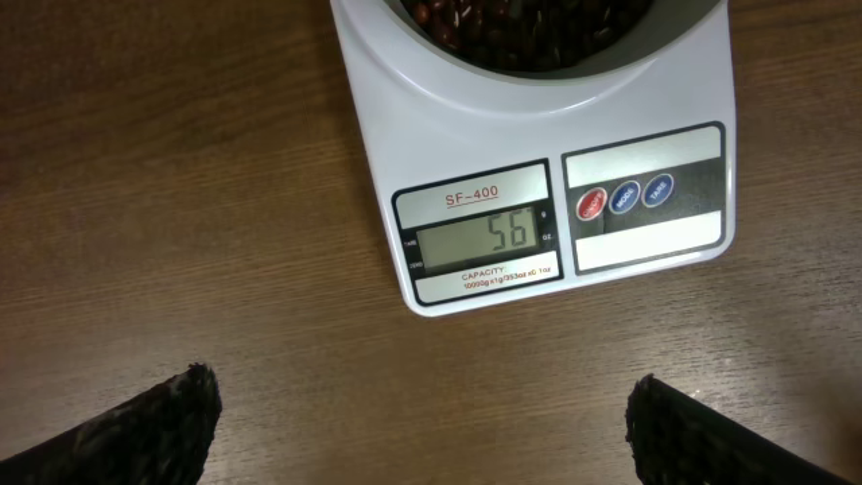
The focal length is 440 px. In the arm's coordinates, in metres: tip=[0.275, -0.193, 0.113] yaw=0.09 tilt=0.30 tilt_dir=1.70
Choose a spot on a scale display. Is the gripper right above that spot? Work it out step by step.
Scale display: at (492, 235)
Spot straight below the gripper: (433, 282)
Error right in the picture ≈ 0.026 m
Error up in the picture ≈ 0.023 m
Picture right, in the arm's axes = (cos(yaw), sin(yaw)) = (cos(0.09), sin(0.09)) = (0.996, 0.090)
Picture up, in the arm's axes = (-sin(yaw), cos(yaw)) = (-0.090, 0.996)
Move = error right × picture right + error up × picture up = 0.026 × (0.996, 0.090) + 0.023 × (-0.090, 0.996) = (0.024, 0.025) m
Target = tip + move = (0.275, -0.193) + (0.024, 0.025) = (0.299, -0.168) m
Distance to move = √(0.024² + 0.025²) = 0.035 m
Lined up (within 0.02 m)? 0.035 ≥ 0.02, so no
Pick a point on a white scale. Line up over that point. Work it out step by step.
White scale: at (555, 181)
Spot straight below the gripper: (433, 282)
Error right in the picture ≈ 0.052 m
Error up in the picture ≈ 0.046 m
Picture right, in the arm's axes = (cos(yaw), sin(yaw)) = (cos(0.09), sin(0.09)) = (0.996, 0.090)
Picture up, in the arm's axes = (-sin(yaw), cos(yaw)) = (-0.090, 0.996)
Move = error right × picture right + error up × picture up = 0.052 × (0.996, 0.090) + 0.046 × (-0.090, 0.996) = (0.048, 0.050) m
Target = tip + move = (0.275, -0.193) + (0.048, 0.050) = (0.323, -0.143) m
Distance to move = √(0.048² + 0.050²) = 0.069 m
Lined up before moving (within 0.02 m)? 0.069 ≥ 0.02, so no
